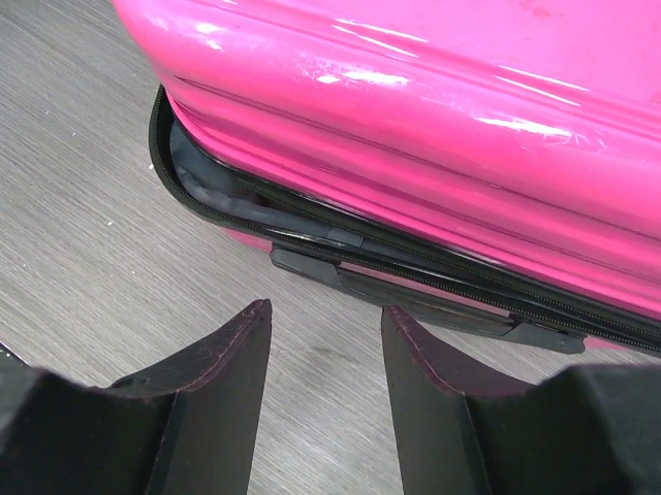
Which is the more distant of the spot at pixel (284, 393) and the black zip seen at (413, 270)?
the spot at pixel (284, 393)
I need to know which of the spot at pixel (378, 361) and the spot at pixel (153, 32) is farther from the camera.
the spot at pixel (378, 361)
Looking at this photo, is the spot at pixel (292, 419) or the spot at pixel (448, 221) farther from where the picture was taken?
the spot at pixel (292, 419)
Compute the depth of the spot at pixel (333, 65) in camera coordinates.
5 inches
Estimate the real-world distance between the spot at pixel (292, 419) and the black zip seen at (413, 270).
7 inches
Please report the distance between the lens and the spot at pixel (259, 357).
5 inches
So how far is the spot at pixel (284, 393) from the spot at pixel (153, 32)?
10 inches
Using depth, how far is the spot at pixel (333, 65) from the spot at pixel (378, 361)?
10 inches
